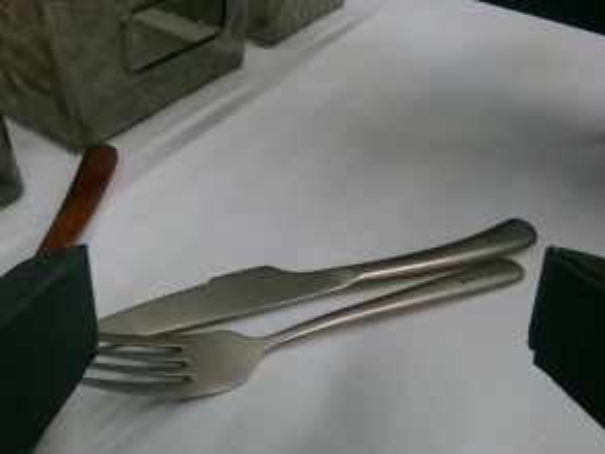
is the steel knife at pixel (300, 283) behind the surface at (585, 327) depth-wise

yes

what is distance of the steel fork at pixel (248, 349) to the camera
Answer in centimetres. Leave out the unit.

15.9

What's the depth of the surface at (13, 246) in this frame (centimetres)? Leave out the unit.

17.4

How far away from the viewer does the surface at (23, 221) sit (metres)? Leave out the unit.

0.184

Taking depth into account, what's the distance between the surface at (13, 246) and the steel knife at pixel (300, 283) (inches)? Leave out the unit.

4.7

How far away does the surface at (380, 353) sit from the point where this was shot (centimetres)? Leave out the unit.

17.0

